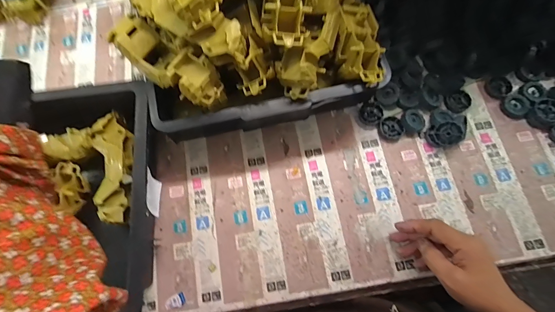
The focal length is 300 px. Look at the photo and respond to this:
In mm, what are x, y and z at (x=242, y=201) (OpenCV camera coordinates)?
(-58, 72, 477)

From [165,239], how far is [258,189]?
0.534ft

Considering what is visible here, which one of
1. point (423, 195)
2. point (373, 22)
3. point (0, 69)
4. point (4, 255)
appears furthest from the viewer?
point (423, 195)

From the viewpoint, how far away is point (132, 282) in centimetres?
35.2

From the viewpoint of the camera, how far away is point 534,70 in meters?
0.513

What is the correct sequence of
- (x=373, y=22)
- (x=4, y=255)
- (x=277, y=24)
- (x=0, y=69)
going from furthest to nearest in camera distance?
(x=373, y=22), (x=277, y=24), (x=0, y=69), (x=4, y=255)

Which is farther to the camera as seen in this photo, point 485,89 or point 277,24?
point 485,89

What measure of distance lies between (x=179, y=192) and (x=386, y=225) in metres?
0.326

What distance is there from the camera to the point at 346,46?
0.425 meters

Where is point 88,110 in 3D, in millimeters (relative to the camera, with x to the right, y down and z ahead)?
(-291, -70, 439)

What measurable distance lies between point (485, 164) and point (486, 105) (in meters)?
0.099

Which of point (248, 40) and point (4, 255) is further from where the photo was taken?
point (248, 40)

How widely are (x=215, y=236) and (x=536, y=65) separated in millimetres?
570

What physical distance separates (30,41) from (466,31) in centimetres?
79.1

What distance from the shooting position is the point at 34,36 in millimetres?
550

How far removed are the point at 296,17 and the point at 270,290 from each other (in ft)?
1.228

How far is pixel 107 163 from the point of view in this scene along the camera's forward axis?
422 mm

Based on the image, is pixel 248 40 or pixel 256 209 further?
pixel 256 209

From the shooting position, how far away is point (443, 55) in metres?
0.520

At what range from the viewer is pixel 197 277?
44.3 centimetres

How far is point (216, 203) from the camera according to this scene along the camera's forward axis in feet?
1.552

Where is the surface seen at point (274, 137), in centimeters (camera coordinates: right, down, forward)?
(-0.6, -3.2, 51.0)

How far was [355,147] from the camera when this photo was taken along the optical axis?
1.667 ft
